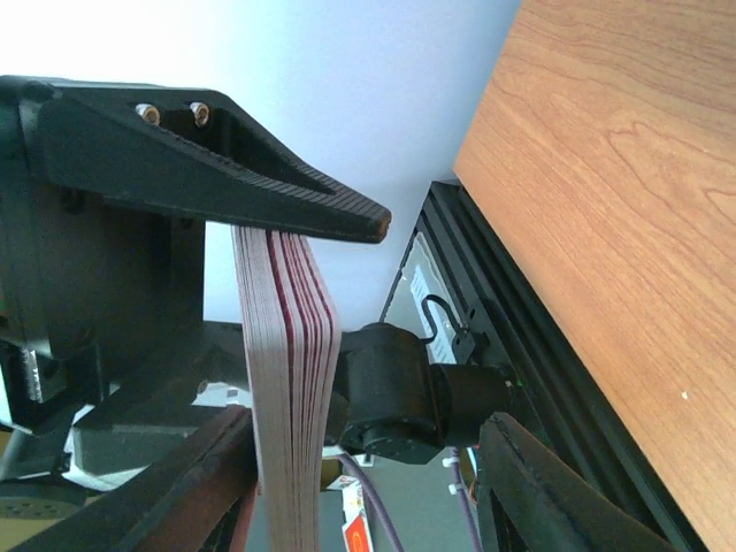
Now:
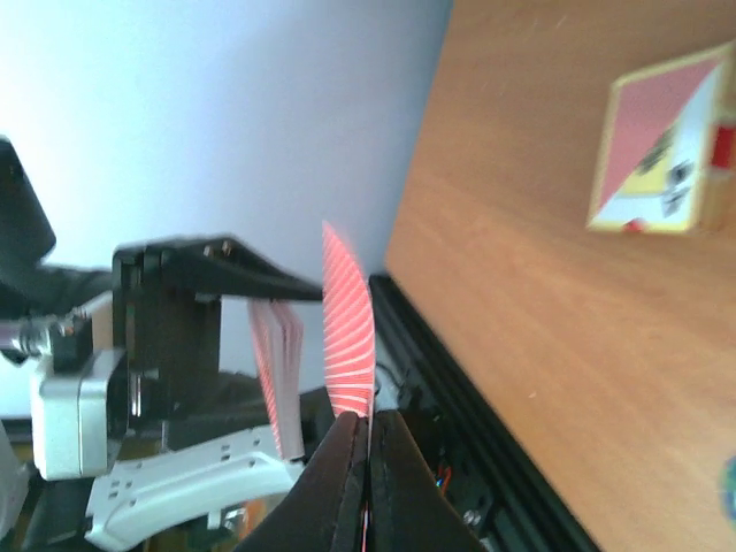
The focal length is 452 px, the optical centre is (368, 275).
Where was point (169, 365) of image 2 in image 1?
[82, 328]
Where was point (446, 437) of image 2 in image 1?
[518, 409]
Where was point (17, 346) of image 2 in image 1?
moved
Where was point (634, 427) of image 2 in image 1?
out of view
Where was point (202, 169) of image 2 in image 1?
[227, 15]
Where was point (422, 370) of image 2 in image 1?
[492, 314]
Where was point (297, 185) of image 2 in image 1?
[351, 50]
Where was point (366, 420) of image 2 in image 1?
on the gripper
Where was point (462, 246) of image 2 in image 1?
[585, 152]
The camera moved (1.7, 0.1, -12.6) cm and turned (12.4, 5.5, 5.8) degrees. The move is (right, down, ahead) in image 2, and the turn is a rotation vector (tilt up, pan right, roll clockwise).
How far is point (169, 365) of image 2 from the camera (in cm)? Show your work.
Same point in image 1: (82, 328)
Lens distortion: small
Without the rotation = (82, 328) rotated by (-12.4, -5.5, -5.8) degrees = (10, 475)
Disparity in x = 10 - 169 = -159 px
Pixels from centre = 10 - 368 = -358 px
Depth = (focal length × move right - pixels from centre × move ahead) / disparity = (452 × 1.7 - (-358) × (-12.6)) / (-159) = (768.4 - 4510.8) / (-159) = -3742.4 / (-159) = 23.5 cm
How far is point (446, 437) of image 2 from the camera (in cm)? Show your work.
Same point in image 1: (518, 409)
Lens distortion: small
Without the rotation = (518, 409) rotated by (-12.4, -5.5, -5.8) degrees = (501, 503)
Disparity in y = 503 - 437 = 66 px
Pixels from centre = 503 - 275 = 228 px
Depth = (focal length × move down - pixels from centre × move ahead) / disparity = (452 × 0.1 - 228 × (-12.6)) / 66 = (45.2 - (-2872.8)) / 66 = 2918 / 66 = 44.2 cm
